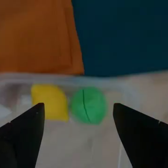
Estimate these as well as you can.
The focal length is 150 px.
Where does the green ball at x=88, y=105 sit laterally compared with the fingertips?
right 18 mm

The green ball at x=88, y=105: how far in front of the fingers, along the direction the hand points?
72 mm

